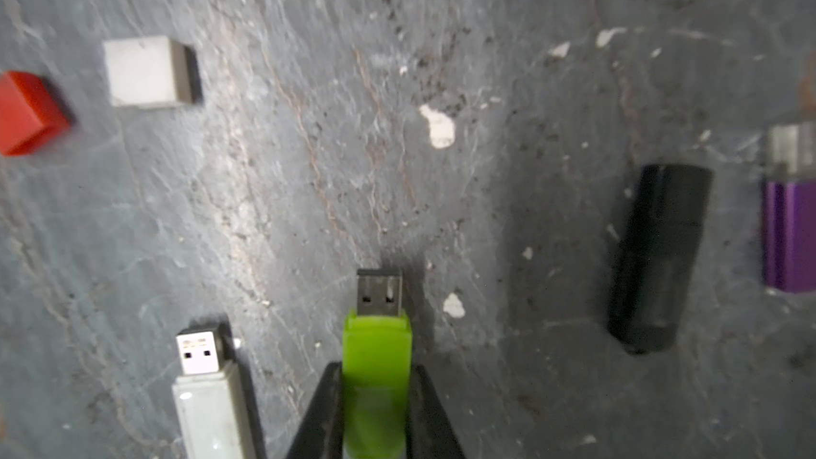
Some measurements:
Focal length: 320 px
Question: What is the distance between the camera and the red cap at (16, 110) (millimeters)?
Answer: Roughly 88 millimeters.

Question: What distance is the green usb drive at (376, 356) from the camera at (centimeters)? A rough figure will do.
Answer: I'd estimate 9 centimeters.

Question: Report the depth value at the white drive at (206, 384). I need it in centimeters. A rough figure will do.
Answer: About 10 centimeters from the camera.

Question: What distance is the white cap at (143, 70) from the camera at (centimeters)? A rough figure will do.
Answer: Somewhere near 9 centimeters.

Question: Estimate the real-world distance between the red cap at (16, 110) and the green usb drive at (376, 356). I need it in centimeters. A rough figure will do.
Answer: About 12 centimeters apart.

